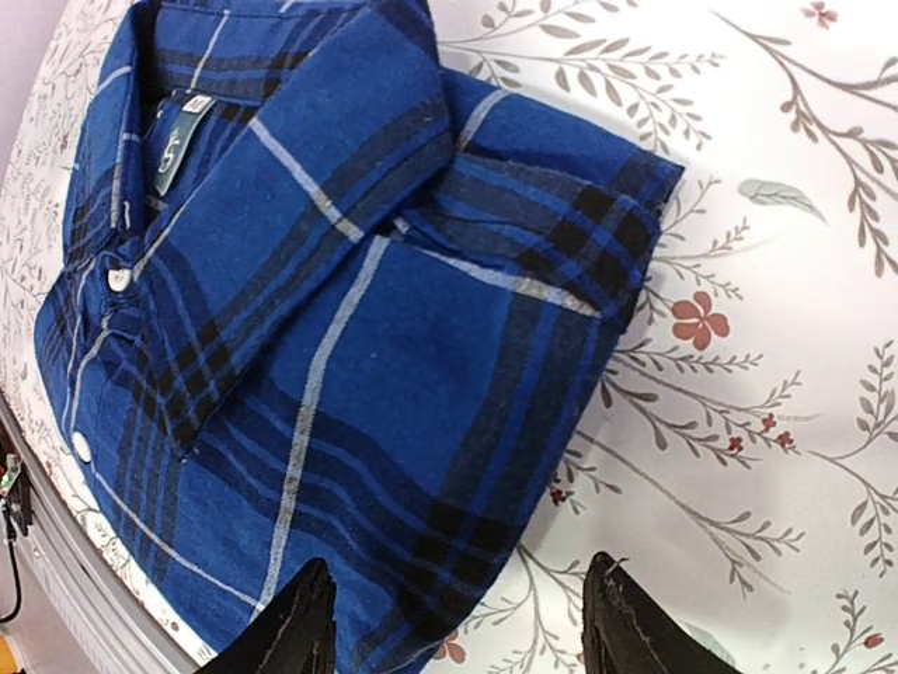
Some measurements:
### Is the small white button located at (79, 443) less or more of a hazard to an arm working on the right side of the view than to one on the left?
less

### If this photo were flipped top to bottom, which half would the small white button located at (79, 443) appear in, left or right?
left

